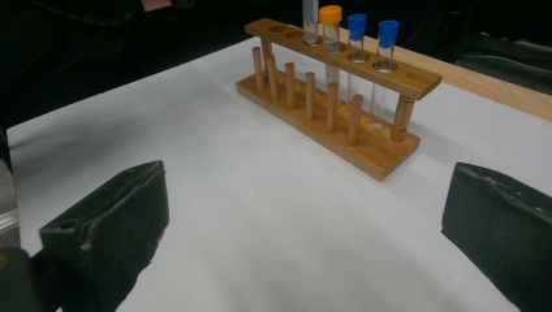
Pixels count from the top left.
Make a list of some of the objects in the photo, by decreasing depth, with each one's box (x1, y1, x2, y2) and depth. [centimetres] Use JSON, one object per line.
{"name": "wooden test tube rack", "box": [237, 18, 441, 181], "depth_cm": 31.2}
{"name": "clear test tube", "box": [319, 5, 342, 84], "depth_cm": 26.4}
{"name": "clear test tube", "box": [348, 14, 372, 112], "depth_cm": 25.6}
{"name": "test tube with blue cap", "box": [348, 14, 368, 62], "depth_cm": 25.6}
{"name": "clear test tube", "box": [368, 20, 400, 130], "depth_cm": 24.0}
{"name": "test tube with blue cap", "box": [375, 20, 400, 73], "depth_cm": 24.0}

